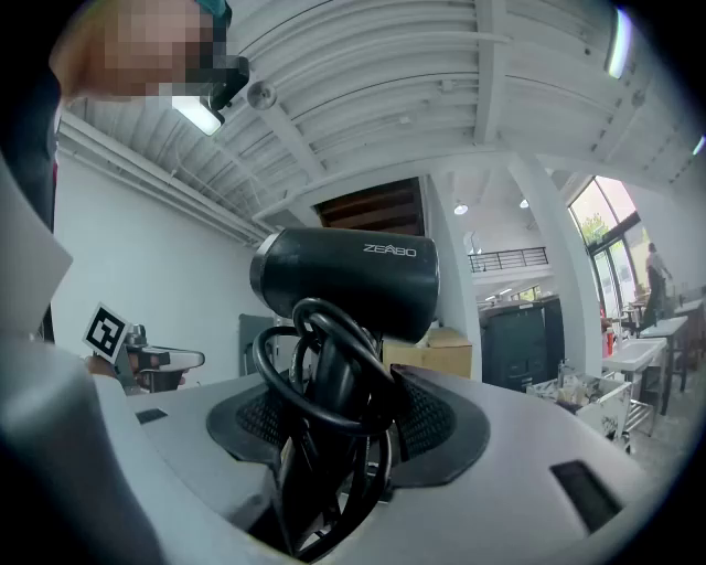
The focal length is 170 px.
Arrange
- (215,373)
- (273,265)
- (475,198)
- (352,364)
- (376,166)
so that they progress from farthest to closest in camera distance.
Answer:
(475,198) → (215,373) → (376,166) → (273,265) → (352,364)

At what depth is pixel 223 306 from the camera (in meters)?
1.833

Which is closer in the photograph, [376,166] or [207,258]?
[376,166]

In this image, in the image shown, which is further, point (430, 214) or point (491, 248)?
point (491, 248)

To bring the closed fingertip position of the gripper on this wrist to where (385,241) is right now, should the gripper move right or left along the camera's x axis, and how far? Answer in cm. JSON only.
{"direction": "right", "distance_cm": 2.9}

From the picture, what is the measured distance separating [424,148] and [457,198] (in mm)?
4432

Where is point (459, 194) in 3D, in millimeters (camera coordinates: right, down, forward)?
(3280, -2681, 4270)

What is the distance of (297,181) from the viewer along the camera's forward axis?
5.371 ft

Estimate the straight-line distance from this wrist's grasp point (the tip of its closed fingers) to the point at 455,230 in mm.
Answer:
1402

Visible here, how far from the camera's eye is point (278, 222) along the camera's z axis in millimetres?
2158

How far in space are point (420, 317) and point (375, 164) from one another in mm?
1601

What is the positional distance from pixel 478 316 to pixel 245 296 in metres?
2.687

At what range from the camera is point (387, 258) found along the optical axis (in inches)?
4.02

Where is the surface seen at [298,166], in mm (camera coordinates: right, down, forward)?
(-549, -1176, 1449)

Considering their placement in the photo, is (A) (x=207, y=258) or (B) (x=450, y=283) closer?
(B) (x=450, y=283)

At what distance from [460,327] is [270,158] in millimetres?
2234

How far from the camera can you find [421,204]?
172.7 centimetres

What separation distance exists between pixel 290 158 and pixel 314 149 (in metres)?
0.256

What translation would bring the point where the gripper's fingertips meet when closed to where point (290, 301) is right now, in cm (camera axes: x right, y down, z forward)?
(-3.5, -3.9, 0.3)

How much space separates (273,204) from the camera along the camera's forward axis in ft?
5.378

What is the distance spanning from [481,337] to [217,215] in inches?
110.37

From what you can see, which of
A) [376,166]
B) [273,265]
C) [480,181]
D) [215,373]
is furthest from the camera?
[480,181]

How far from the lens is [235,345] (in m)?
1.886

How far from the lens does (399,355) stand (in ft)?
2.979

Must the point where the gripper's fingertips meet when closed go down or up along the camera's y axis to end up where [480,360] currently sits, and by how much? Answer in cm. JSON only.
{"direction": "down", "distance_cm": 46.6}

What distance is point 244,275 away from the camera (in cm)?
218.8

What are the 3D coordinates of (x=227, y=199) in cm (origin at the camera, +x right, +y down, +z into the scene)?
(-157.7, -104.8, 169.2)
